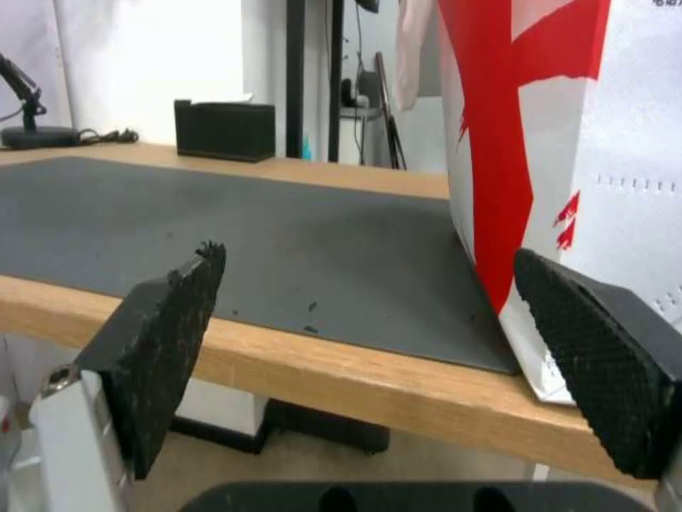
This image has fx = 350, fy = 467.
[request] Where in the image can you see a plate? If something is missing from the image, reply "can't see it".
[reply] can't see it
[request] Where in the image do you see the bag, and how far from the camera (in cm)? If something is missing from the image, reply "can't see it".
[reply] (567, 158), 17.7 centimetres
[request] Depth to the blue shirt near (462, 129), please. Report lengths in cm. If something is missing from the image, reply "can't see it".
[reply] can't see it
